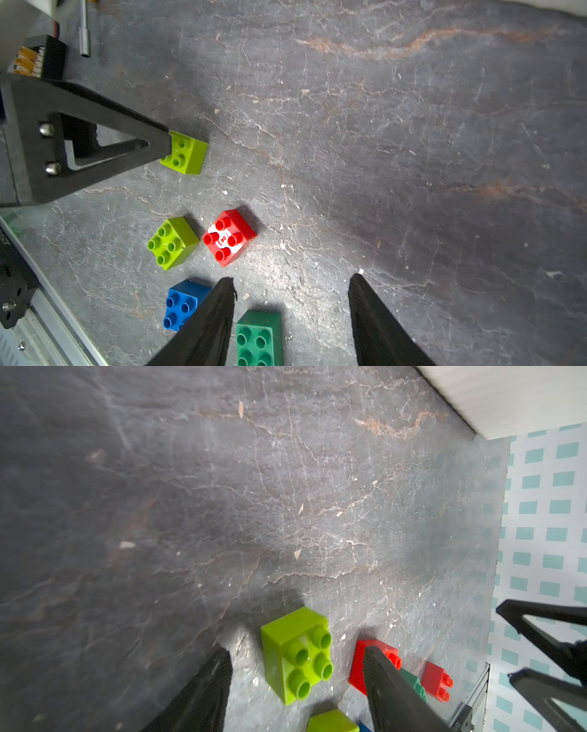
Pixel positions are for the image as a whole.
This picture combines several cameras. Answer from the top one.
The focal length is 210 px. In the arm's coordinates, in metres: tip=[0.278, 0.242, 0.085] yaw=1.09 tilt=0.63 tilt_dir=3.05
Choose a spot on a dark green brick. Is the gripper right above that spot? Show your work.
Dark green brick: pixel (259, 336)
Where the gripper would land: (315, 255)
Gap right in the picture ≈ -0.041 m
Gap up in the picture ≈ -0.054 m
Picture right, in the arm's axes = (cos(yaw), sin(yaw)) = (cos(1.09), sin(1.09)) = (0.462, 0.887)
Picture up, in the arm's axes = (-sin(yaw), cos(yaw)) = (-0.887, 0.462)
Move = gap right · picture right + gap up · picture up = -0.041 · (0.462, 0.887) + (-0.054) · (-0.887, 0.462) = (0.029, -0.061) m
Goal = tip + move = (0.278, 0.242) + (0.029, -0.061) = (0.307, 0.181) m
Distance to move = √(0.029² + (-0.061)²) = 0.068 m
Lined up (within 0.02 m)? 0.068 ≥ 0.02, so no
